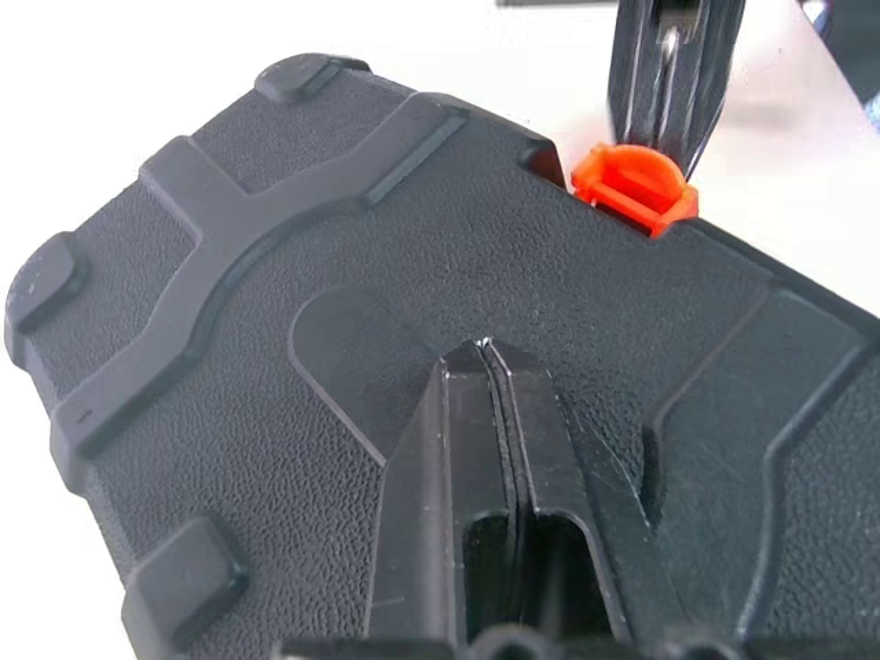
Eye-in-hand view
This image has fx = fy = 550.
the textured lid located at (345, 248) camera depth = 14 cm
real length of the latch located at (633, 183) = 3 cm
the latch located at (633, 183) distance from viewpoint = 13 cm
